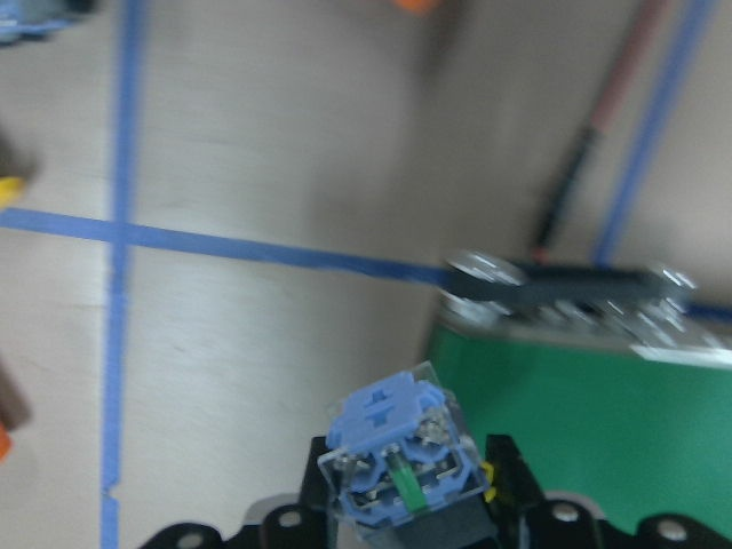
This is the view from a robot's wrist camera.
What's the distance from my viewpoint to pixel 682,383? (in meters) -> roughly 0.224m
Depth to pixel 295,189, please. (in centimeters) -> roughly 25.0cm
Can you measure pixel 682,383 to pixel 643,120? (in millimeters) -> roughly 124mm
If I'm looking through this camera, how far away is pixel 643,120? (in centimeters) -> roughly 25.4cm
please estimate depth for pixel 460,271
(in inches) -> roughly 8.0in
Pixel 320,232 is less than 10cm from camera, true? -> no
